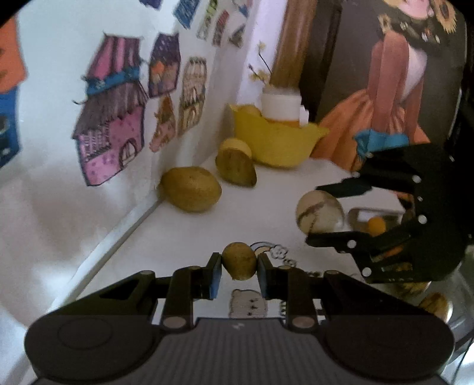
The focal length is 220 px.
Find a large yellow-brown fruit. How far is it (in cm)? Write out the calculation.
Location: (191, 188)
Edge pixels: (160, 189), (221, 189)
Span in the image = 221 - 160 = 61 px
Physical span ~ 7.4 cm
Depth = focal length * physical span / span in the image = 220 * 7.4 / 61 = 26.7 cm
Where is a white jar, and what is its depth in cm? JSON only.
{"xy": [280, 103], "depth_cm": 38.7}
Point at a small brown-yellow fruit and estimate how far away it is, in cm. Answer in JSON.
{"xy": [239, 263], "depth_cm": 12.8}
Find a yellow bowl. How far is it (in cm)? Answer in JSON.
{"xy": [275, 142], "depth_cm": 39.1}
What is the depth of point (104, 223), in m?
0.158
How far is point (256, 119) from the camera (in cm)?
37.5
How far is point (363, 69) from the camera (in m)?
0.573
